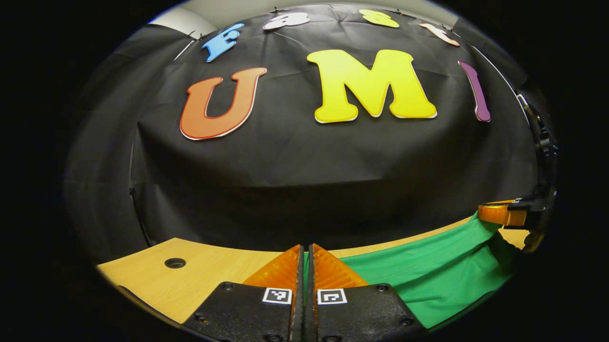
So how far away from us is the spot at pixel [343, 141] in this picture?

32.0cm

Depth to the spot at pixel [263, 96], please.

34.8cm

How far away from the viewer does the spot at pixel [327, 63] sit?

33.1cm

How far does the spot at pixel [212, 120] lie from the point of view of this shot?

34.5cm

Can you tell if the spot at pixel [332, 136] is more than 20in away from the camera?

no

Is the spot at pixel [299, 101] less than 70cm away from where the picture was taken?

yes

